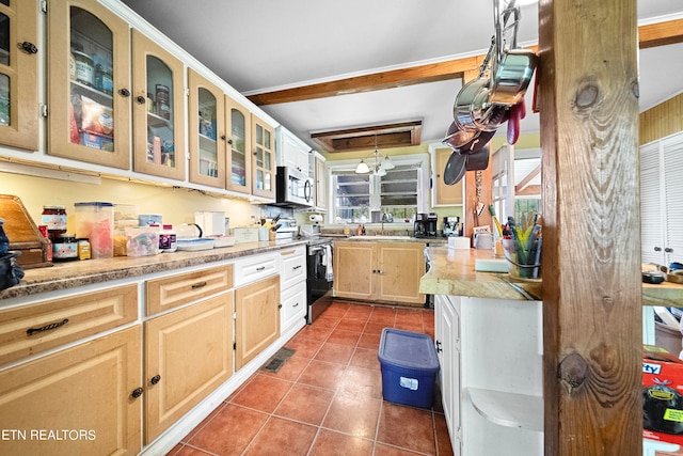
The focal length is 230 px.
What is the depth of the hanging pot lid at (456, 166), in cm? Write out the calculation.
Edge pixels: (460, 153), (449, 186)
Physical size ≈ 24.9 cm
Size in the image = sqrt((460 - 449)^2 + (186 - 153)^2) = 35 px
Depth = focal length * physical size / size in the image = 230 * 24.9 / 35 = 163.6 cm
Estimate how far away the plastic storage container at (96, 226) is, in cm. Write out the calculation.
Edge pixels: (94, 201), (94, 258)
Physical size ≈ 30.0 cm
Size in the image = 258 - 201 = 57 px
Depth = focal length * physical size / size in the image = 230 * 30.0 / 57 = 121.1 cm
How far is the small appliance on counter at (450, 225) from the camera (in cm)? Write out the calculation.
Edge pixels: (446, 216), (446, 237)
Physical size ≈ 32.0 cm
Size in the image = 237 - 216 = 21 px
Depth = focal length * physical size / size in the image = 230 * 32.0 / 21 = 350.5 cm
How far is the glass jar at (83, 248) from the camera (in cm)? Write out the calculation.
Edge pixels: (84, 238), (84, 260)
Physical size ≈ 10.8 cm
Size in the image = 260 - 238 = 22 px
Depth = focal length * physical size / size in the image = 230 * 10.8 / 22 = 112.9 cm
